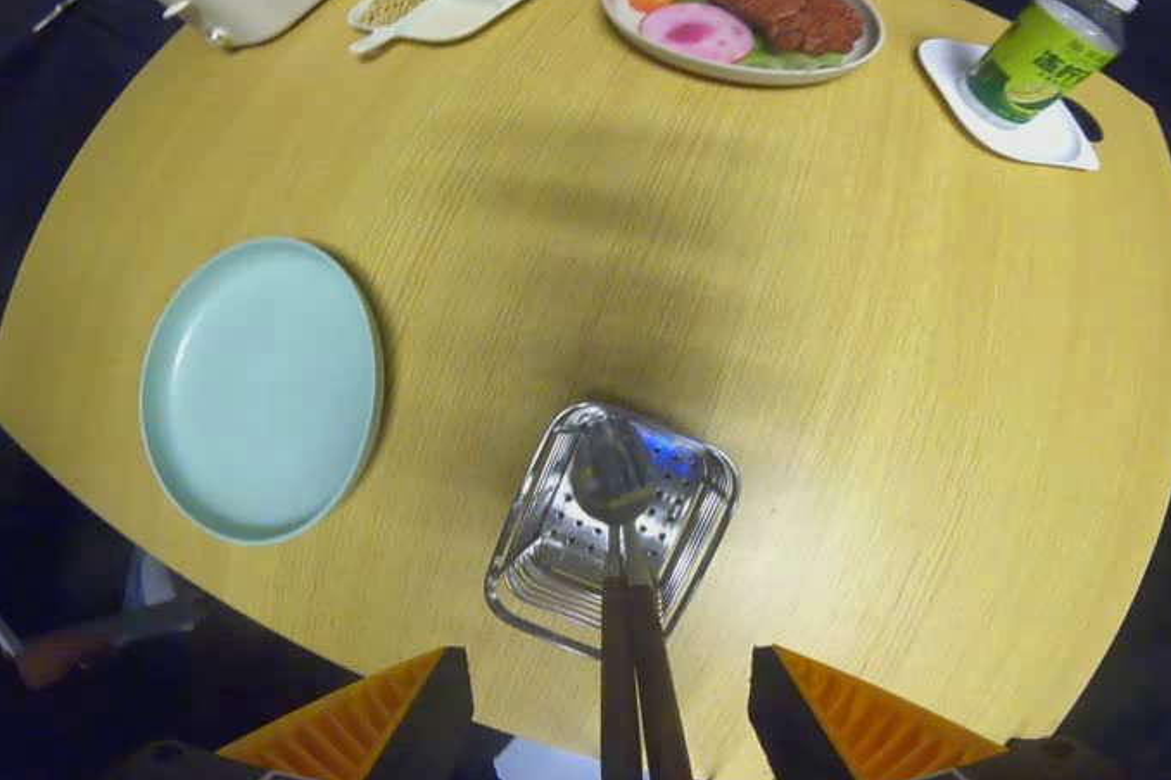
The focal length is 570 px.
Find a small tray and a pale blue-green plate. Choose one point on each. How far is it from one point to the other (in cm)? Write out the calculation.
Small tray: pixel (548, 558), depth ≈ 29.1 cm
Pale blue-green plate: pixel (265, 364), depth ≈ 30.6 cm
Difference in the image plane ≈ 22.6 cm
Depth difference = 30.6 − 29.1 = 1.5 cm
Total distance = √(difference in the image plane² + depth difference²) = √(22.6² + 1.5²) = 22.6 cm
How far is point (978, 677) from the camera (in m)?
0.274
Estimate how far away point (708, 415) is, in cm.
29.2
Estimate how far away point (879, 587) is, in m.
0.282
